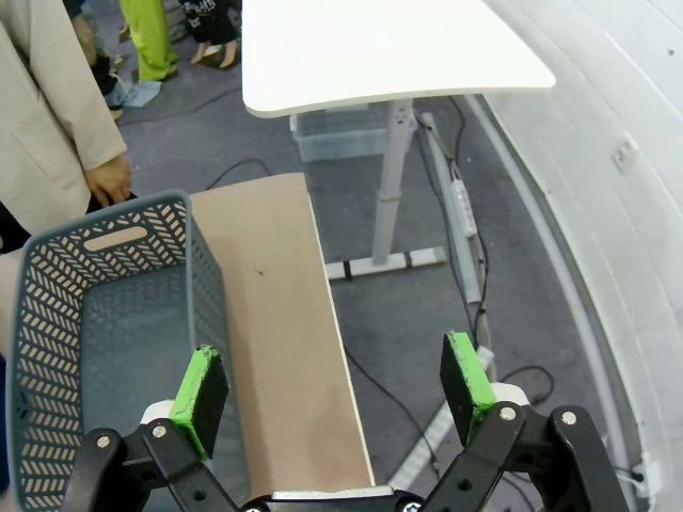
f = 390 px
* **the floor at x=448, y=289 camera range:** 138 cm.
* **point x=445, y=414 camera range:** 115 cm.
* **point x=561, y=370 camera range:** 123 cm.
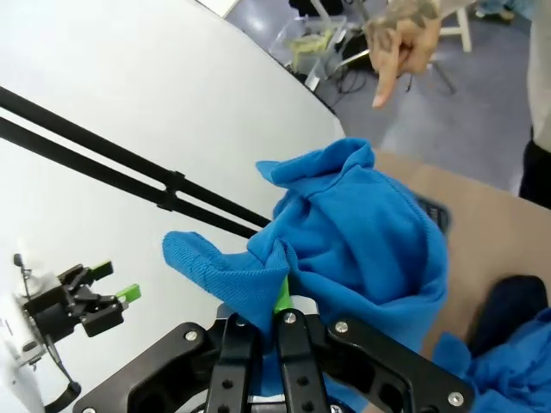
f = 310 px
* **point x=75, y=90 camera range:** 63 cm.
* **point x=352, y=347 camera range:** 9 cm.
* **point x=161, y=203 camera range:** 49 cm.
